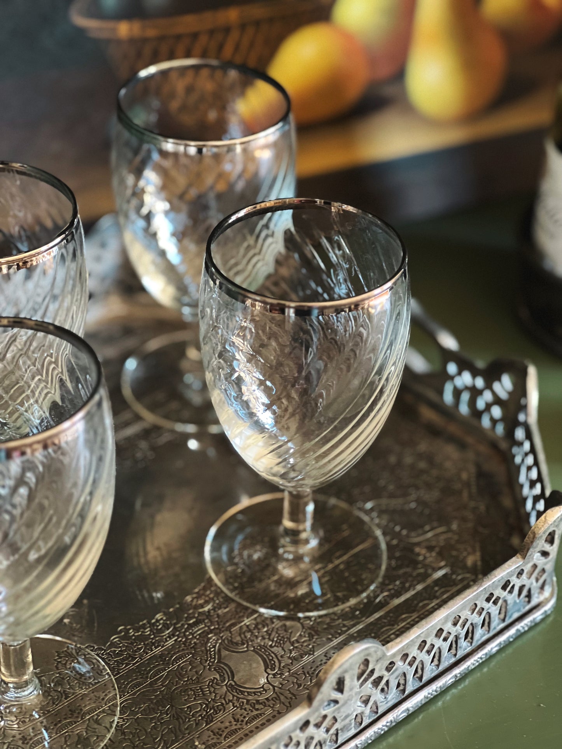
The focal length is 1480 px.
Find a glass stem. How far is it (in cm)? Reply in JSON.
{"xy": [298, 516], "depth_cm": 57.8}
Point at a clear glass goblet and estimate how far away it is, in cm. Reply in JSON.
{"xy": [301, 393], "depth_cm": 51.4}
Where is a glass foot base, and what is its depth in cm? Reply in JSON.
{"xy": [295, 566], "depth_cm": 57.8}
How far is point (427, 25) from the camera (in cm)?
72.4
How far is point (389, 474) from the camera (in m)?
0.618
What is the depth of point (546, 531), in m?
0.542
